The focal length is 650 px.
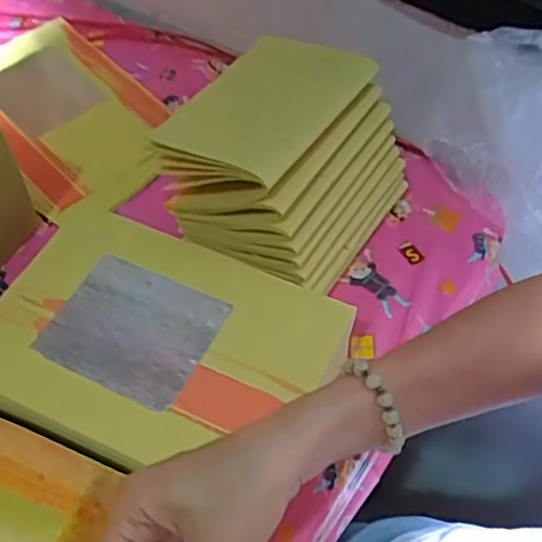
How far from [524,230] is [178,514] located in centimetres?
41.6

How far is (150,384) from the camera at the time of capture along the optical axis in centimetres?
41.9

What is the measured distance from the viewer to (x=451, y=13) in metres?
0.538

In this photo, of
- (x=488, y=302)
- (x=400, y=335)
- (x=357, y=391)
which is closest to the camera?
(x=357, y=391)

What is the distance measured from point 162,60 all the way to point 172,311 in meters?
0.372

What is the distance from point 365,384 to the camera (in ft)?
1.088

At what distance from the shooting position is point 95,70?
71.4 centimetres

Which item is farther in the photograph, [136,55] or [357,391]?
[136,55]

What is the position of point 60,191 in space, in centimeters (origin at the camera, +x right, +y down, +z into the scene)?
(-19.3, -7.1, 60.9)

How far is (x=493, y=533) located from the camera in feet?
1.841

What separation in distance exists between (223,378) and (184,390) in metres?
0.026

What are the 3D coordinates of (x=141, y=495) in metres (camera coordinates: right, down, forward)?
(-0.061, 0.106, 0.299)

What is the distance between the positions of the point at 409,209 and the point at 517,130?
114 mm

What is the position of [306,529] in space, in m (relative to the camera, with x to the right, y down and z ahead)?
(0.024, 0.176, 0.428)

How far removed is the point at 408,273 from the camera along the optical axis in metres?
0.555

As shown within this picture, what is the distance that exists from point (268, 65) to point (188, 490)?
13.40 inches

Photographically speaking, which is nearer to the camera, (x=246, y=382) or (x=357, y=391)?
(x=357, y=391)

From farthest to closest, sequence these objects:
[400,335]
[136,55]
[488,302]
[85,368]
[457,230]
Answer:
1. [136,55]
2. [457,230]
3. [400,335]
4. [85,368]
5. [488,302]

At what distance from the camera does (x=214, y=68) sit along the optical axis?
2.352ft

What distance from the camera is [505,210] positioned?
1.901 ft

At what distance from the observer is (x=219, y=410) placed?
1.334ft

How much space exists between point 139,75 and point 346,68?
0.898 feet

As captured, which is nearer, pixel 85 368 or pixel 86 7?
pixel 85 368
